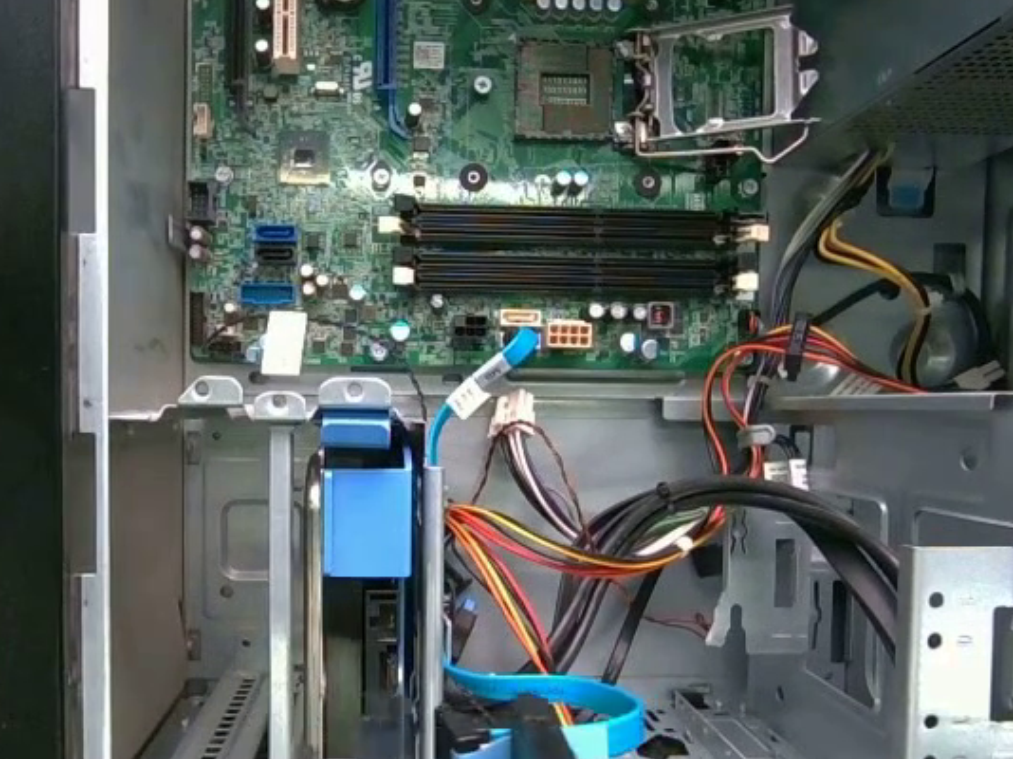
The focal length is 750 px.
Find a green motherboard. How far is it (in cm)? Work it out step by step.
Location: (405, 129)
Opposite edges: (188, 171), (759, 171)
Size in pixels = 759 − 188 = 571 px
True size ≈ 24.3 cm
Depth = focal length × true size / size in pixels = 750 × 24.3 / 571 = 31.9 cm
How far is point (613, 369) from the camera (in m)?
0.323
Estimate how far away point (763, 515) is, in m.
0.284
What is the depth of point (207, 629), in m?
0.332
